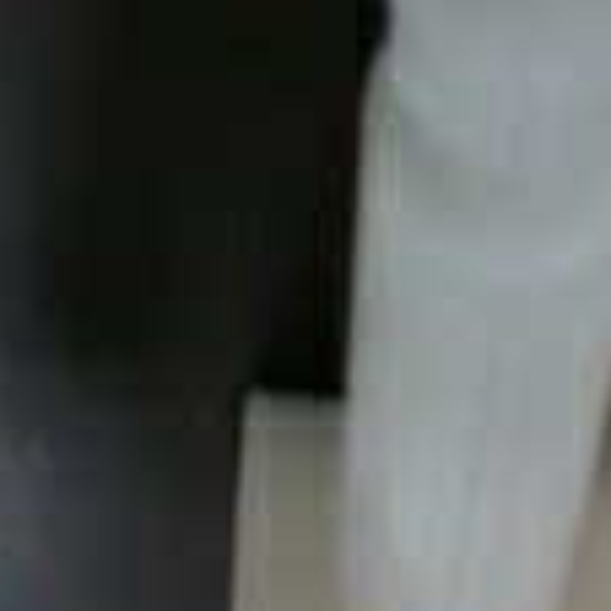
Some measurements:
pixel <72, 510> z distance from camera = 9 centimeters
direct distance pixel <170, 40>–pixel <72, 510> = 4 centimeters
depth to pixel <170, 462> = 8 centimeters
depth at pixel <305, 229> = 7 centimeters
distance camera to pixel <235, 343> = 7 centimeters
dist pixel <305, 229> to pixel <170, 462> = 2 centimeters
front-most of pixel <170, 40>, pixel <154, 510> = pixel <170, 40>
distance camera to pixel <283, 429> = 8 centimeters
